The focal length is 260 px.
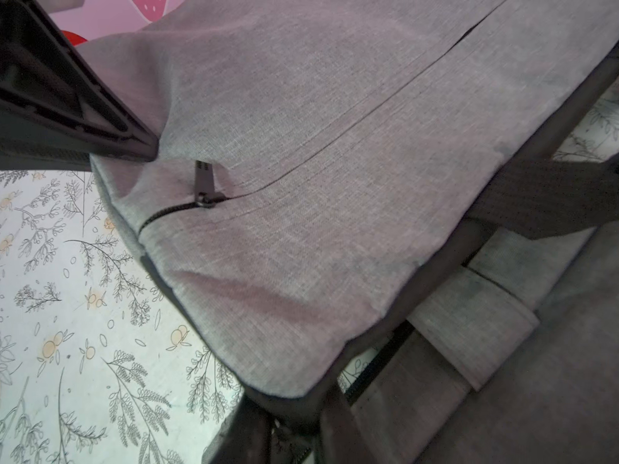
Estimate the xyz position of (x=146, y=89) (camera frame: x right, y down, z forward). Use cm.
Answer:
(-9.4, -7.7, 14.2)

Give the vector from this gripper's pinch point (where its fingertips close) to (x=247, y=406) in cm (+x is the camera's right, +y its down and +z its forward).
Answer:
(-1.1, -0.5, -2.5)

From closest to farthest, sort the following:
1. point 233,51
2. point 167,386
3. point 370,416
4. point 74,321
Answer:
1. point 370,416
2. point 233,51
3. point 167,386
4. point 74,321

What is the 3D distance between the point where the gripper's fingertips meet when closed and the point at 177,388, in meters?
0.119

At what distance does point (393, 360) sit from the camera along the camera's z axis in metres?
0.131

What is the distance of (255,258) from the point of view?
9.4cm

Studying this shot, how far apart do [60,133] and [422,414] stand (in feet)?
0.591

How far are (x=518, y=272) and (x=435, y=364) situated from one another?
0.175ft

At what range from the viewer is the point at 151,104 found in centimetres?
13.8

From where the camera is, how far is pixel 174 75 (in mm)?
137

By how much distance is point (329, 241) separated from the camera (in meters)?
0.100

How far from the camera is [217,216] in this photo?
10.1 centimetres

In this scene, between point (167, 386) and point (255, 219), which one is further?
point (167, 386)

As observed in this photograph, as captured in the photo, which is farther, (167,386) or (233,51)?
(167,386)

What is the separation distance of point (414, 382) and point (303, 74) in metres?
0.151

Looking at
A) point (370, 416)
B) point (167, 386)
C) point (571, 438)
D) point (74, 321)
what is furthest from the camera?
point (74, 321)

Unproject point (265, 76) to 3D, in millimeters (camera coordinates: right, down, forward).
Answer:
(-24, -78, 138)

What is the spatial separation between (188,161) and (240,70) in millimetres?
57

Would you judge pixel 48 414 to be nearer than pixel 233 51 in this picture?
No

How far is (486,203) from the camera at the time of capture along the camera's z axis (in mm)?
109

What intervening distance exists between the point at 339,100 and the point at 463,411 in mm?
141

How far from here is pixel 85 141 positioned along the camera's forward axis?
0.327 ft

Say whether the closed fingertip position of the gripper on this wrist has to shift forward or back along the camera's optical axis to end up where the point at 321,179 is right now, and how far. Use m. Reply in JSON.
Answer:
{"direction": "forward", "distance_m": 0.020}

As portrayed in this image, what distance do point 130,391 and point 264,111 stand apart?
193mm

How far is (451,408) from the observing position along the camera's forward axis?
112 millimetres

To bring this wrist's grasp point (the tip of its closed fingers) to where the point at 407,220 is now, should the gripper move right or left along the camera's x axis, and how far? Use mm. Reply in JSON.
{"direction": "right", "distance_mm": 44}

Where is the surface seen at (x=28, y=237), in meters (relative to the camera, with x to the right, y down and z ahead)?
(-0.280, 0.005, 0.239)
